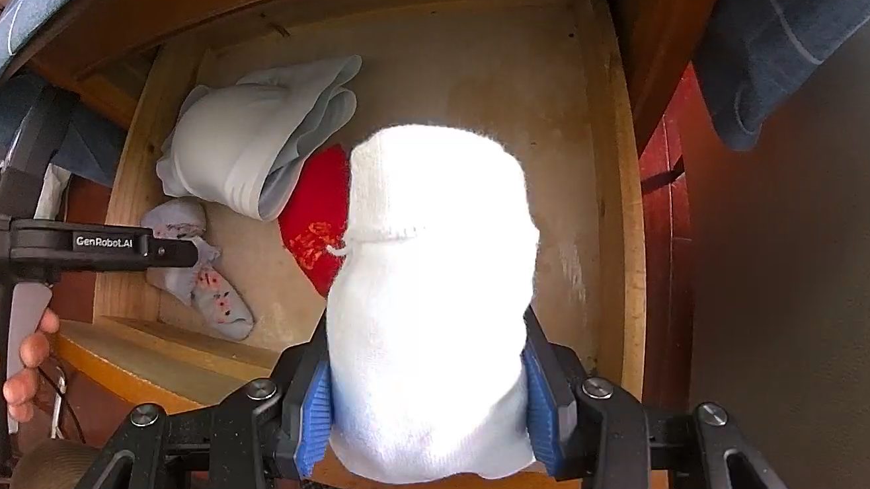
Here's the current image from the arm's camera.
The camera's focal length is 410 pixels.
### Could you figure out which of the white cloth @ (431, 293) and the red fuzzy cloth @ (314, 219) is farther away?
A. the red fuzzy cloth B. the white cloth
A

